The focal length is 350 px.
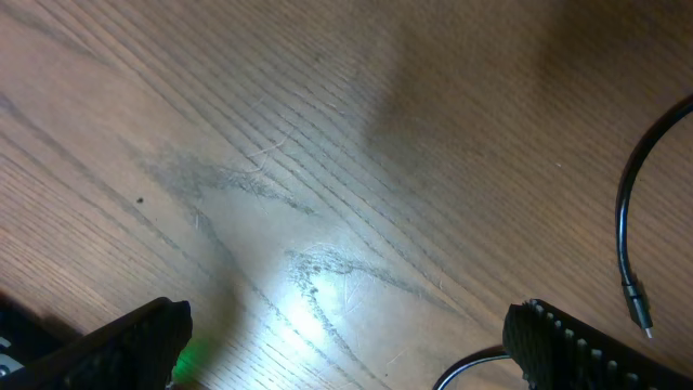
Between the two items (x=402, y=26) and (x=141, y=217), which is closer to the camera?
(x=402, y=26)

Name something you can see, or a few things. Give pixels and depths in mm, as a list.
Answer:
- plug [636, 306]: 190 mm

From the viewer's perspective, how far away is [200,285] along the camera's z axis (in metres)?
0.230

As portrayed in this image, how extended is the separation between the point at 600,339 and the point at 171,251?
0.227m

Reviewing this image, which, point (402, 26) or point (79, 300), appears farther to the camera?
point (79, 300)

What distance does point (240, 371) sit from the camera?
24.5 centimetres

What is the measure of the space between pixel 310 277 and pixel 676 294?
202 mm

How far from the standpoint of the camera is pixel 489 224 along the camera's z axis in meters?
0.191

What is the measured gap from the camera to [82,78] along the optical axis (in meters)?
0.202

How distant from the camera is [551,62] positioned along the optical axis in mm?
166

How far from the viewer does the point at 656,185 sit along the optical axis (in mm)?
174

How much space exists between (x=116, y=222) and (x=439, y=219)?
0.665 feet

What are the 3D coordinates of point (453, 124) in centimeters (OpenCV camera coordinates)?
(5.3, -3.7, 18.0)

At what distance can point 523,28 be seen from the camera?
6.44 inches

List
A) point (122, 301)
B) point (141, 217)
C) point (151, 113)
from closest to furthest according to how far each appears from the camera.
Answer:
1. point (151, 113)
2. point (141, 217)
3. point (122, 301)

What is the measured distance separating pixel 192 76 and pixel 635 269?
10.30 inches

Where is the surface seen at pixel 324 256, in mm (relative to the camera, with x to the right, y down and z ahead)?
(-15, 36, 211)

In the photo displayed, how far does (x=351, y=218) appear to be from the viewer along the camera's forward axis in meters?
0.202
